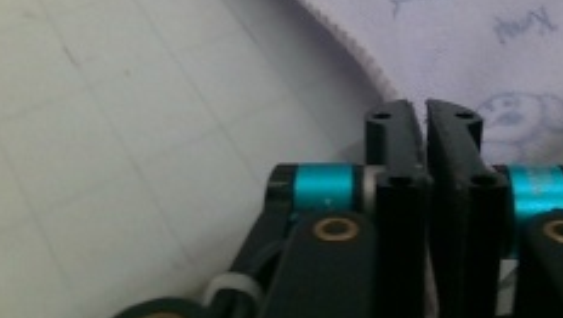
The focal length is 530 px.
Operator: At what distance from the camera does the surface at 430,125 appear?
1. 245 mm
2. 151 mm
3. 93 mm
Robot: 3
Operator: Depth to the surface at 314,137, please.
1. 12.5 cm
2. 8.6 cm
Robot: 1
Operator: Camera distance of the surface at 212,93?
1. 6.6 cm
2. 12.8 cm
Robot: 2
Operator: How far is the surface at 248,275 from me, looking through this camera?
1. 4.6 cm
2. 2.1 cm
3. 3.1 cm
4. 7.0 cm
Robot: 4
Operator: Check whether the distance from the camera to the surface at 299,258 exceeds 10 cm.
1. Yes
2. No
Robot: 2
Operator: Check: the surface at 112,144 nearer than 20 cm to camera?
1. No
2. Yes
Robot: 2
